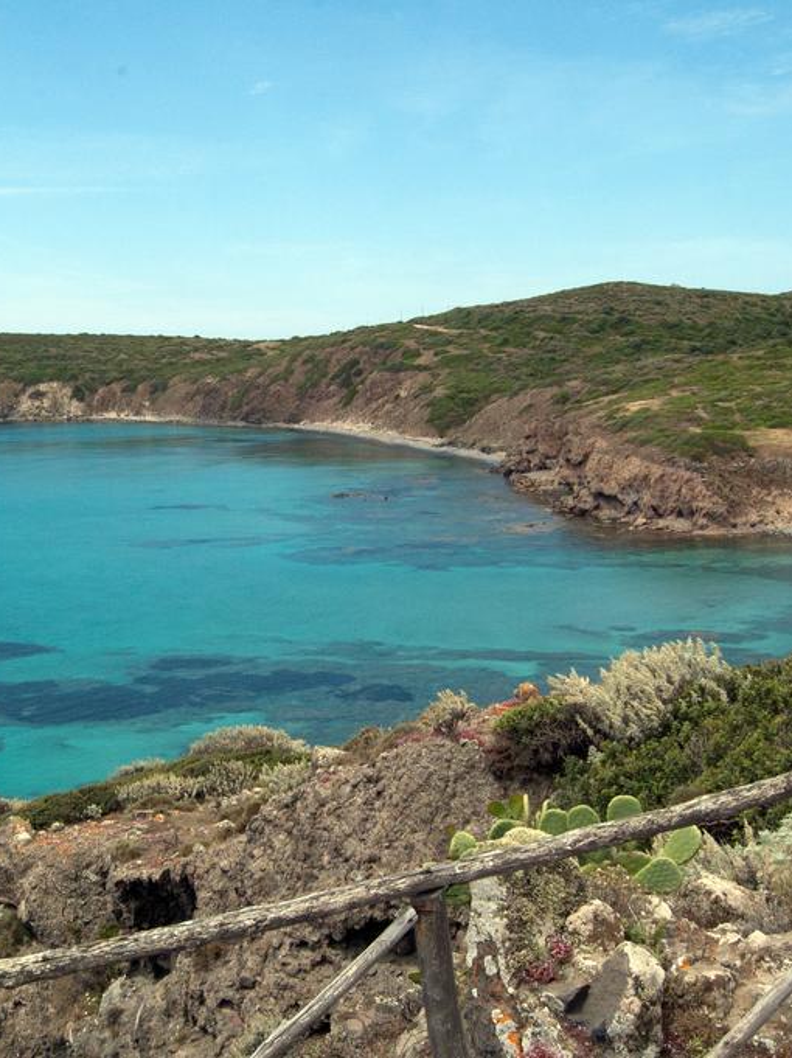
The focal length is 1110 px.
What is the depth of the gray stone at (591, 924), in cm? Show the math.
Endpoints: (564, 927), (623, 927)
Real span ≈ 28.4 cm
Span in pixels = 623 - 564 = 59 px
Distance from the camera = focal length × real span / span in pixels = 1110 × 28.4 / 59 = 534.3 cm
